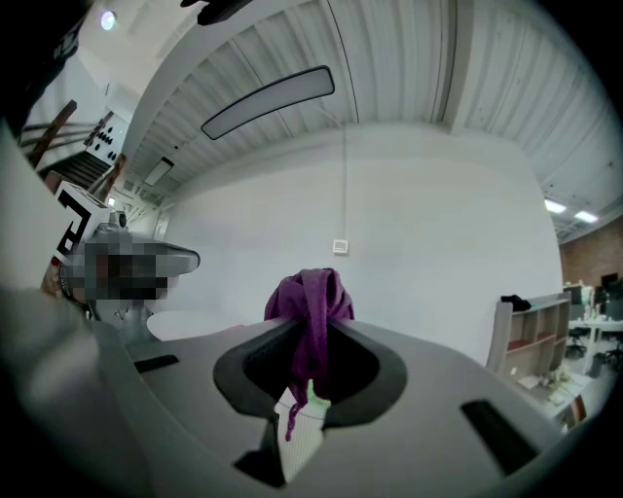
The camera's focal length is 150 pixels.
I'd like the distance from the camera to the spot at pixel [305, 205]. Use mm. Around 1017 mm.
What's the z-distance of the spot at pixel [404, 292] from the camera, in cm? 67.2 cm or so.
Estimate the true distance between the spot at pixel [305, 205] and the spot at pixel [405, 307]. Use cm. About 88.3 cm apart.
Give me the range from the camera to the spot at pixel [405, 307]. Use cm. Close to 65.0 cm.
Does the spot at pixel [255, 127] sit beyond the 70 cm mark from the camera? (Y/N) Y
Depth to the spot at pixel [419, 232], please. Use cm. The depth is 72.1 cm.
